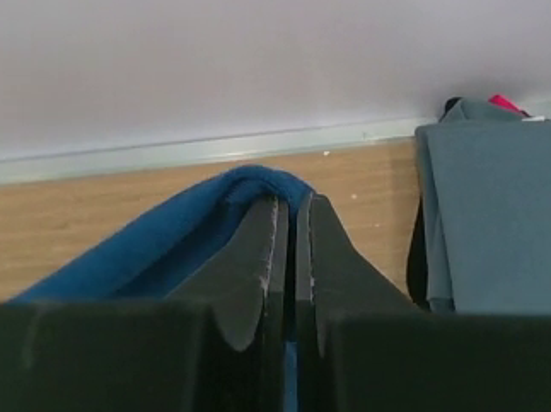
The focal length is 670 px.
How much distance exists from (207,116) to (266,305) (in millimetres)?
589

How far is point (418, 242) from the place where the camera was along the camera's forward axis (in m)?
0.622

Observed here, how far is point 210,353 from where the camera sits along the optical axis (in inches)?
1.74

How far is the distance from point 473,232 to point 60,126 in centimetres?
39.9

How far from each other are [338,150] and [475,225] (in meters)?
0.193

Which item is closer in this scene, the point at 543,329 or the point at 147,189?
the point at 543,329

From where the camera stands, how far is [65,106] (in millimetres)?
625

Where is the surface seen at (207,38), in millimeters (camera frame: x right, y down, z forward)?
(-58, -142, 555)

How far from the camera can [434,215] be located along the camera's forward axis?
1.830ft

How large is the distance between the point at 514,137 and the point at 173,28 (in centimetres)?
30.4

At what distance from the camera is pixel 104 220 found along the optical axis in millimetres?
657

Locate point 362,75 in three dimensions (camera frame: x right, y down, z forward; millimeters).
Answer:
(83, -124, 623)

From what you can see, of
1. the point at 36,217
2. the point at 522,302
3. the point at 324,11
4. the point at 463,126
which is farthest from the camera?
the point at 36,217

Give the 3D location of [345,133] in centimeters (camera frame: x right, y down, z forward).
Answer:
(7.2, -7.5, 68.6)

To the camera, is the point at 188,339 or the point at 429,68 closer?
the point at 188,339

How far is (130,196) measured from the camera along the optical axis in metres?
0.667

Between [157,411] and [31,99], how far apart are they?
0.623m

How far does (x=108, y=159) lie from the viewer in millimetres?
688

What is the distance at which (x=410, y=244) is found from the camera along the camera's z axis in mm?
630

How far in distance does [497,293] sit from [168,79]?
0.334 metres

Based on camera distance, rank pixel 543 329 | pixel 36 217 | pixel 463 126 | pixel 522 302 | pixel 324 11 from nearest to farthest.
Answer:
pixel 543 329 → pixel 522 302 → pixel 324 11 → pixel 463 126 → pixel 36 217

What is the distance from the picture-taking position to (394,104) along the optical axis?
673 millimetres
